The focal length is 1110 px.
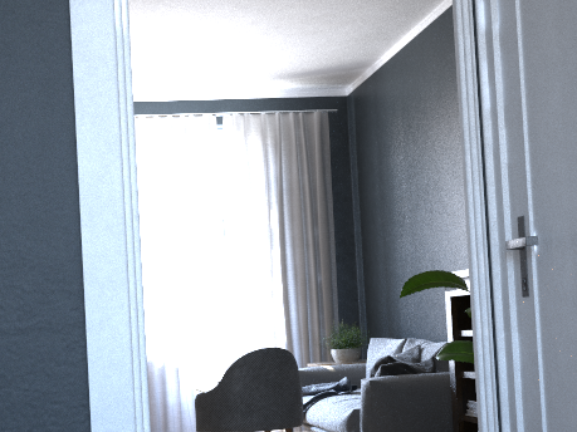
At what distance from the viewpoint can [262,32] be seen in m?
7.96

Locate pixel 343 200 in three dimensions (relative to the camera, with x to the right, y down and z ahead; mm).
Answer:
(487, -135, 10003)

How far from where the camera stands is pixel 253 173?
964 cm

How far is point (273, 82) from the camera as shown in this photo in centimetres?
960

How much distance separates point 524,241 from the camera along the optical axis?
2.80 m

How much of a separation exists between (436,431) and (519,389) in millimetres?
3530

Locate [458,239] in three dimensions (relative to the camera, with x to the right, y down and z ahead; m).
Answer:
(1.11, 0.16, 7.44)

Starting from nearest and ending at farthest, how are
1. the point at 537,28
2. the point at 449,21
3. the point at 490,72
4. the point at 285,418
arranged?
the point at 537,28, the point at 490,72, the point at 285,418, the point at 449,21

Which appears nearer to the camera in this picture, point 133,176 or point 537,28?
point 133,176

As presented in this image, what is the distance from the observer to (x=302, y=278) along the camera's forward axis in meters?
9.63

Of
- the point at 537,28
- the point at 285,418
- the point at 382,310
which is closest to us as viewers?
the point at 537,28

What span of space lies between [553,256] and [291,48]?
232 inches

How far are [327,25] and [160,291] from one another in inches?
111

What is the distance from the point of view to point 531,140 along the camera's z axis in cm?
290

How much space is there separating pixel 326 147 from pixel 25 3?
7.91 meters

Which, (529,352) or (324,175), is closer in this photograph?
(529,352)

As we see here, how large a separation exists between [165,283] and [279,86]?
77.8 inches

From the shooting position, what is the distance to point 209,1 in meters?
7.15

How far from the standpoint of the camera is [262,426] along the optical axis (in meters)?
6.02

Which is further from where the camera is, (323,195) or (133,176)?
(323,195)

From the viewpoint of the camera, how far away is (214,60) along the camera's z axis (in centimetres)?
870

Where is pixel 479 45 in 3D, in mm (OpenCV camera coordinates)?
(515, -459, 3108)

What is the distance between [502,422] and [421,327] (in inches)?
206
